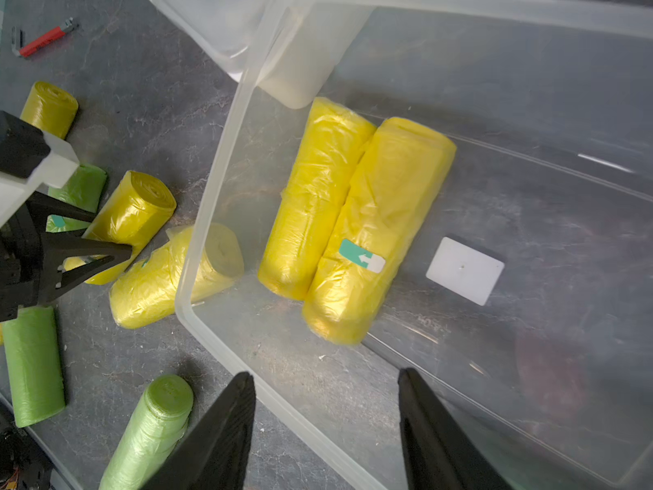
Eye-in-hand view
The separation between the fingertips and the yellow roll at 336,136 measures 145 millimeters.
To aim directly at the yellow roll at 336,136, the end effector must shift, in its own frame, up.
